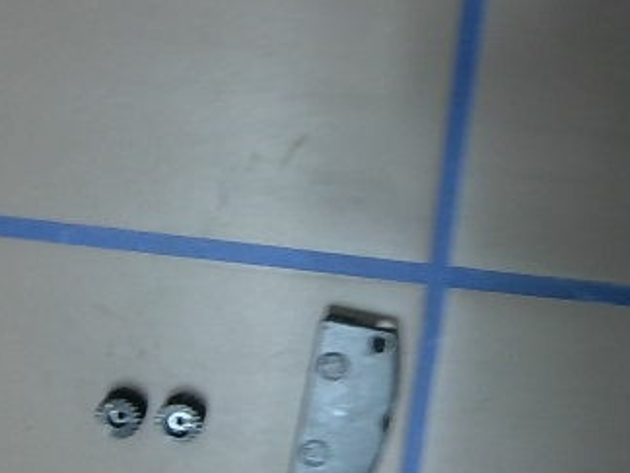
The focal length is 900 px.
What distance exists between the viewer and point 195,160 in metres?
0.408

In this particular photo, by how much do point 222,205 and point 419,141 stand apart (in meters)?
0.093

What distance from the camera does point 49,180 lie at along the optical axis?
418 millimetres

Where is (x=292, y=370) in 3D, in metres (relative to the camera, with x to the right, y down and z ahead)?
(-0.010, 0.063, 0.430)

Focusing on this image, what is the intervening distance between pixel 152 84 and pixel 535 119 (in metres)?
0.168

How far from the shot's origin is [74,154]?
41.4cm

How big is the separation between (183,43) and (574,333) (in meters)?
0.218

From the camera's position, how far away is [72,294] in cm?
43.2

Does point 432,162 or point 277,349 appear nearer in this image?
point 432,162

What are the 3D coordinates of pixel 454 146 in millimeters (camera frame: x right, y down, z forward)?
(61, -39, 392)

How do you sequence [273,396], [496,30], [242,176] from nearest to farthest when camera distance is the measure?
[496,30] < [242,176] < [273,396]

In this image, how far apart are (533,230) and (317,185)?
0.099 meters

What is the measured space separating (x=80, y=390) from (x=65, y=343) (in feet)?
0.080

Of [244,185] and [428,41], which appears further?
[244,185]

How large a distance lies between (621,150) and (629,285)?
0.204 ft

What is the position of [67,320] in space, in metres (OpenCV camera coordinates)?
(-0.115, 0.039, 0.435)

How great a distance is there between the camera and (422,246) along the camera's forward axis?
40.6cm

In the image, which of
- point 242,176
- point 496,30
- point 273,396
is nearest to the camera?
point 496,30

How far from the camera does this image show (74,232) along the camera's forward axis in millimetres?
423

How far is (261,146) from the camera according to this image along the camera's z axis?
0.403 metres

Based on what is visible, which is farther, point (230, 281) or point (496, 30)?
point (230, 281)

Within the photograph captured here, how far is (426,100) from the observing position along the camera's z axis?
38.8 centimetres

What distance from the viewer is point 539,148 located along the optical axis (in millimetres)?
388
